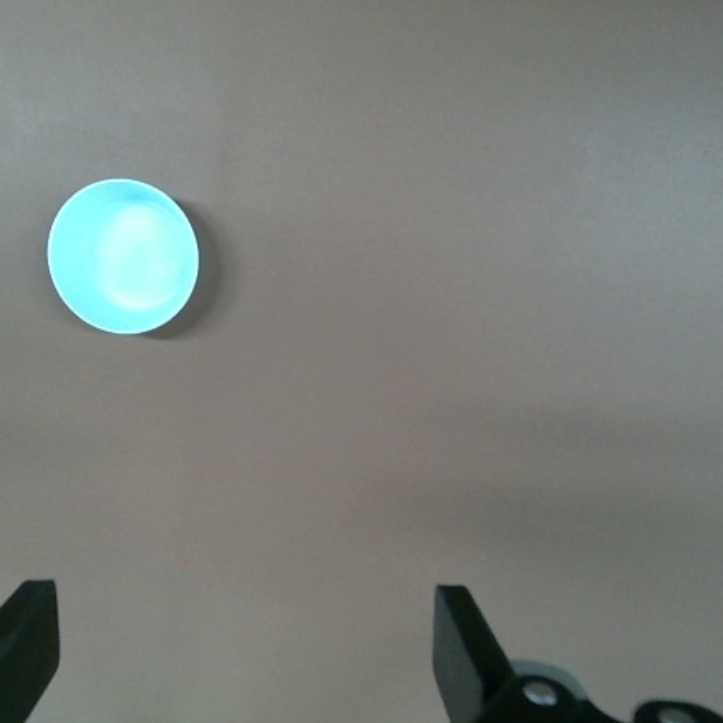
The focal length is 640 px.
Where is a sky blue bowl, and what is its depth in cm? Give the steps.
Pixel: (121, 246)
Edge pixels: (123, 179), (123, 334)
Size in pixels = 334 − 179 = 155 px
Real size ≈ 12.1 cm
Depth = focal length × real size / size in pixels = 640 × 12.1 / 155 = 50.0 cm
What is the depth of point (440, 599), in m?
0.142
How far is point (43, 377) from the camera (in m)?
0.563
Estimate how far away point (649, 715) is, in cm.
9.8
